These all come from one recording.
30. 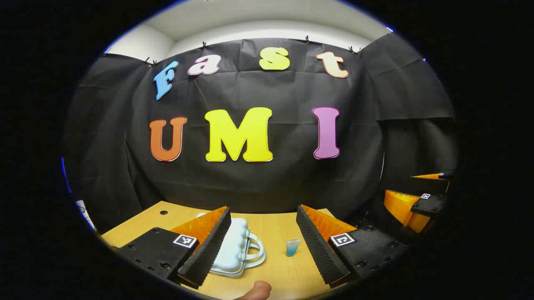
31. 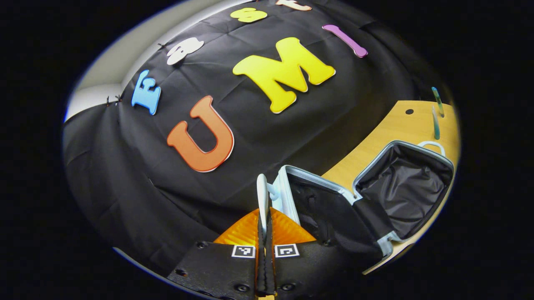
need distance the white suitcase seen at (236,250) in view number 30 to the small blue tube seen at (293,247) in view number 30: Approximately 168mm.
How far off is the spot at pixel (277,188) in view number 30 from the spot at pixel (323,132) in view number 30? Approximately 405mm.
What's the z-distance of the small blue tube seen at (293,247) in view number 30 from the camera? Approximately 291mm.
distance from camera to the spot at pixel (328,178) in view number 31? Approximately 491mm.
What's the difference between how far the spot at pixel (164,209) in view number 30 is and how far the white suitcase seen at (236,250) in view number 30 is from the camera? Approximately 294mm.
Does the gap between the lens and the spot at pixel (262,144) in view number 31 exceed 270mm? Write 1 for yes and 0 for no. 1
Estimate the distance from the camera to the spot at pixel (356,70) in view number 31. Approximately 390mm.
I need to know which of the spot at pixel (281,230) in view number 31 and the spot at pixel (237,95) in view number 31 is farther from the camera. The spot at pixel (237,95) in view number 31.
